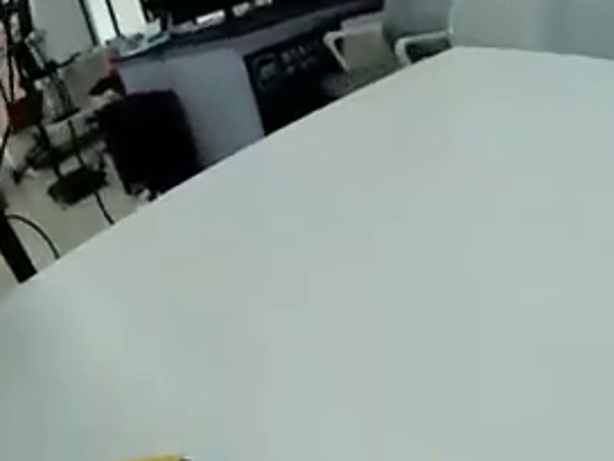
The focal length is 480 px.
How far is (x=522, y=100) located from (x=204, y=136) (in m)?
1.947

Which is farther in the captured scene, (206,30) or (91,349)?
(206,30)

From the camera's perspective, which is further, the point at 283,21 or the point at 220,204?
the point at 283,21

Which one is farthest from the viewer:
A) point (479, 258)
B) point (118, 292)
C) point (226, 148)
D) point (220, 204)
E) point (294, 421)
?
point (226, 148)

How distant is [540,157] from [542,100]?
170mm

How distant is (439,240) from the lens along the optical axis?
31.9cm

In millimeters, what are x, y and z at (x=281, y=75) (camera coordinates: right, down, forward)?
(-110, -677, 2008)

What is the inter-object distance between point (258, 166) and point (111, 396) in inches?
12.19

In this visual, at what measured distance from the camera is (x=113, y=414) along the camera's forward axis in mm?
242

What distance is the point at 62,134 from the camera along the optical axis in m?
3.697

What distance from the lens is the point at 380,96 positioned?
64.0 centimetres

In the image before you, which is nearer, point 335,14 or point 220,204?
point 220,204

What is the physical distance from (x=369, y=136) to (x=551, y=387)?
0.367 meters

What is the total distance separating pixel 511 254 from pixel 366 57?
195.6 cm

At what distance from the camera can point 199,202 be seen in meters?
0.461

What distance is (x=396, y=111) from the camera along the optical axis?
56.5cm

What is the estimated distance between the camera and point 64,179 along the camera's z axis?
117.40 inches

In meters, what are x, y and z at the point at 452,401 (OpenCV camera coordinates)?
(0.069, 0.079, 0.206)

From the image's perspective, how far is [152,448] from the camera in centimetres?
21.7

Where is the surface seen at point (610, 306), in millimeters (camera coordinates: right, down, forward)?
(171, 40, 227)

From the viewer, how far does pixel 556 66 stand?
63.9 cm

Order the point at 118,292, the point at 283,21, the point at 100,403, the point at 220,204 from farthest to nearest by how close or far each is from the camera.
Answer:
the point at 283,21
the point at 220,204
the point at 118,292
the point at 100,403

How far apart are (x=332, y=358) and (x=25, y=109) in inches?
177.20
